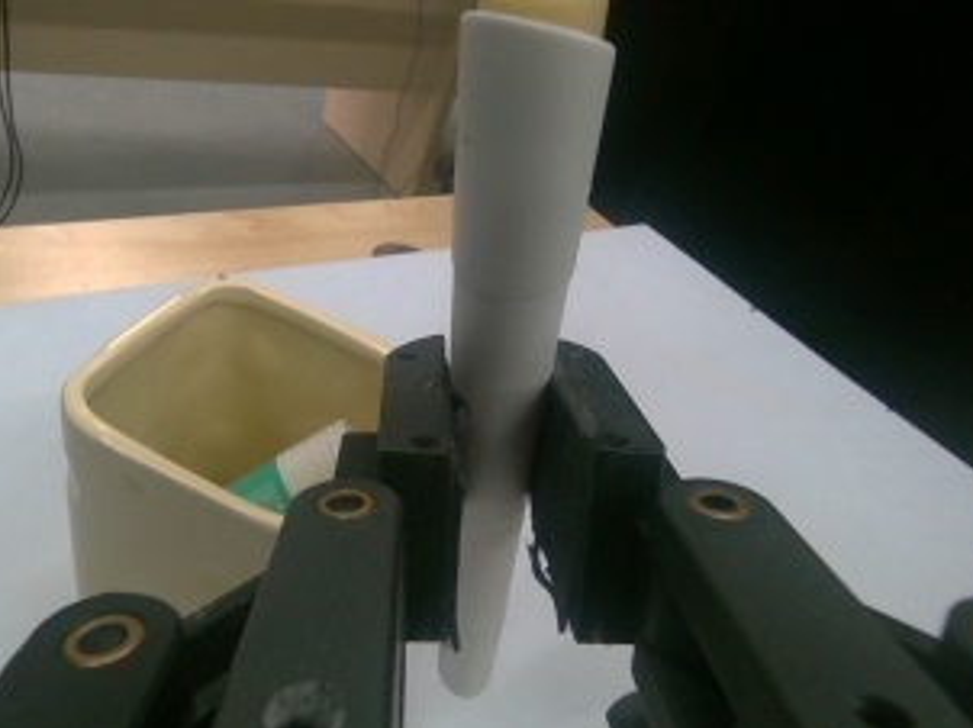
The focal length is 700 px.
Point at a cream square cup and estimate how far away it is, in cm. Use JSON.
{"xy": [236, 368], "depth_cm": 24.4}
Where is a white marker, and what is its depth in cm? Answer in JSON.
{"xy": [536, 66], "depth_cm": 7.1}
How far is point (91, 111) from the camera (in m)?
1.86
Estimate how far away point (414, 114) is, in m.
1.76
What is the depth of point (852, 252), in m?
1.02
